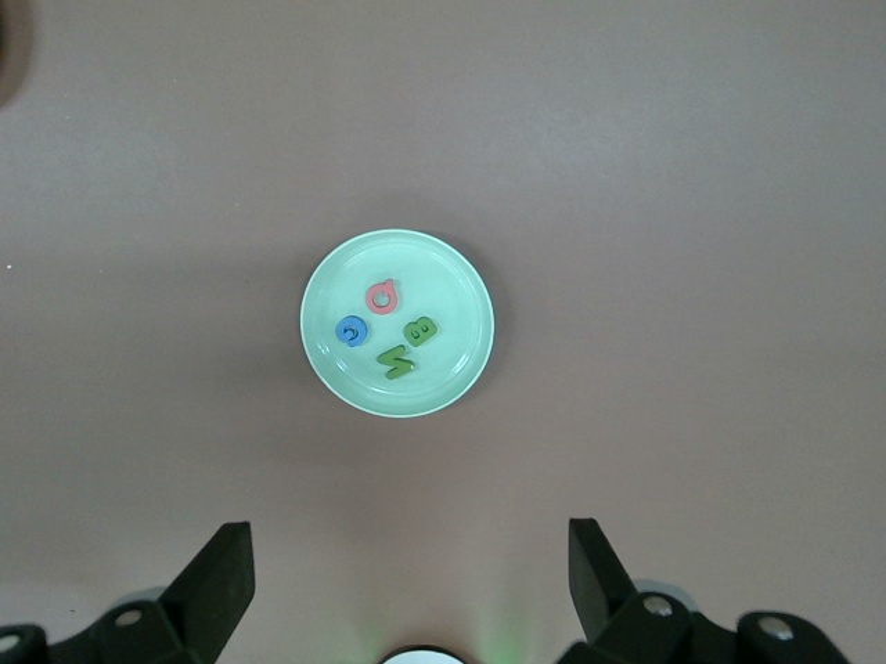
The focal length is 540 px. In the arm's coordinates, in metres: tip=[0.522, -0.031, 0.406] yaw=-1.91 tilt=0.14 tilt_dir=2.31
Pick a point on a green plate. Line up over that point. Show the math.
Green plate: at (451, 289)
Spot straight below the gripper: (458, 297)
Gap right in the picture ≈ -0.006 m
Gap up in the picture ≈ 0.007 m
Picture right, in the arm's axes = (cos(yaw), sin(yaw)) = (cos(-1.91), sin(-1.91)) = (-0.333, -0.943)
Picture up, in the arm's axes = (-sin(yaw), cos(yaw)) = (0.943, -0.333)
Move = gap right * picture right + gap up * picture up = -0.006 * (-0.333, -0.943) + 0.007 * (0.943, -0.333) = (0.009, 0.003) m
Goal = tip + move = (0.522, -0.031) + (0.009, 0.003) = (0.531, -0.028) m
Distance to move = sqrt(0.009^2 + 0.003^2) = 0.009 m
Lined up before moving (within 0.02 m)? 0.009 < 0.02, so yes
